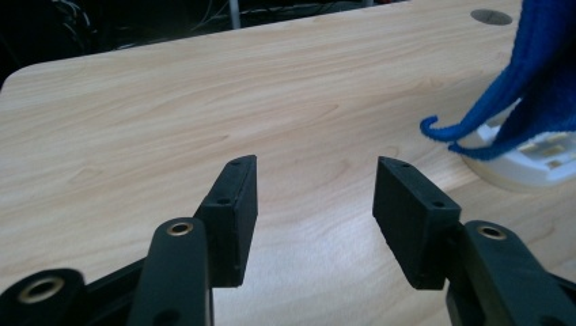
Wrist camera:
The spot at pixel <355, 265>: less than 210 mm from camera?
Yes.

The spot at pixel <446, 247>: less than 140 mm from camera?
Yes.

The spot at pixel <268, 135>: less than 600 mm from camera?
Yes.

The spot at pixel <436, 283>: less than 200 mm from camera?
Yes.

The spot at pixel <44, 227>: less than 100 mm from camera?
No.

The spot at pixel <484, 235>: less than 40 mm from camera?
No.

